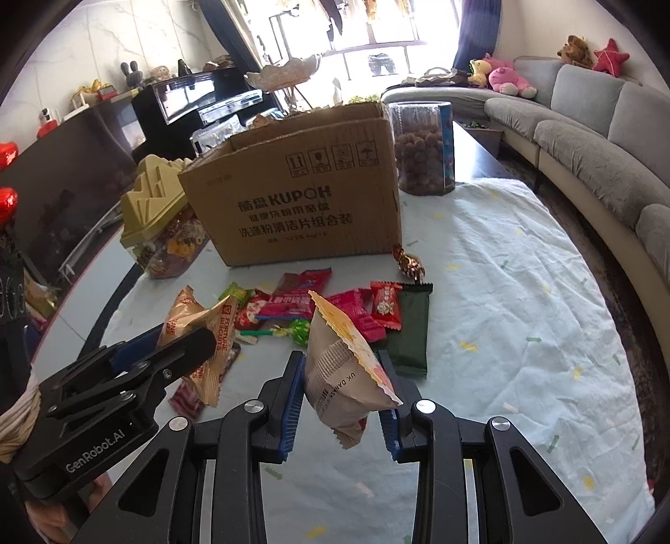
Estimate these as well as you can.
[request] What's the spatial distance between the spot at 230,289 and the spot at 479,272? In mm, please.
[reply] 281 mm.
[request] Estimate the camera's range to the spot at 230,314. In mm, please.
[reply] 136 mm.
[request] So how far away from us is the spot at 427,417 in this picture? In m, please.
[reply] 0.067 m.
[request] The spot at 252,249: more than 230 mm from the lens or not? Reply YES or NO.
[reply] YES.
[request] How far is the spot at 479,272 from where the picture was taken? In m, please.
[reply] 0.238 m.
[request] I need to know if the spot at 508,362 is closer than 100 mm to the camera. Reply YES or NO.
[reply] NO.
